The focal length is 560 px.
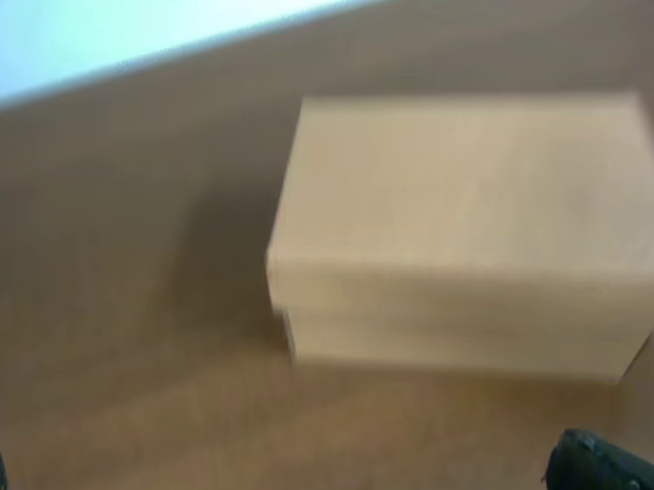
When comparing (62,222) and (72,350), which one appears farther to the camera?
(62,222)

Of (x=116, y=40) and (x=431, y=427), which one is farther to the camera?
(x=116, y=40)

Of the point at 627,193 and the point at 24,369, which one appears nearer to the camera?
the point at 627,193

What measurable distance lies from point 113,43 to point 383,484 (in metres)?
0.55

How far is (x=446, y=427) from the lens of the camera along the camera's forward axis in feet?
1.04

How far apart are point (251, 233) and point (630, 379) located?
269 mm

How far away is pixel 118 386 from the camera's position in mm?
347

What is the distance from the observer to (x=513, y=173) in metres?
0.30

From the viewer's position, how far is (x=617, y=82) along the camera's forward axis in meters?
0.52

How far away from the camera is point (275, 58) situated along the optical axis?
604 millimetres

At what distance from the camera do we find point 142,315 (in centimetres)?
38.4

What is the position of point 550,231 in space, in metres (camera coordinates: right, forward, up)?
(0.107, 0.276, 0.006)

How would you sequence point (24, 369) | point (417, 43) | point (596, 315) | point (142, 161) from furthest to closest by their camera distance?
point (417, 43)
point (142, 161)
point (24, 369)
point (596, 315)

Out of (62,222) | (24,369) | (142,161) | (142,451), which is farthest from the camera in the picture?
(142,161)

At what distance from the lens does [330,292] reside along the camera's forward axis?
287 millimetres

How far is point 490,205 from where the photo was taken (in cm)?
29.0

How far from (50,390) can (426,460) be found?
0.24 m

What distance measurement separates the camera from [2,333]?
1.253 feet

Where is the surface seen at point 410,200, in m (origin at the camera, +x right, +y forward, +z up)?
(0.043, 0.296, 0.023)

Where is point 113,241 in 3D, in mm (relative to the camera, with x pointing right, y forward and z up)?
(-173, 437, 3)

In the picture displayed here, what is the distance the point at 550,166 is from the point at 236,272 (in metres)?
0.22

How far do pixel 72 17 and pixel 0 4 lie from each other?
0.227 ft

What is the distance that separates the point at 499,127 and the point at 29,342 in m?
0.34
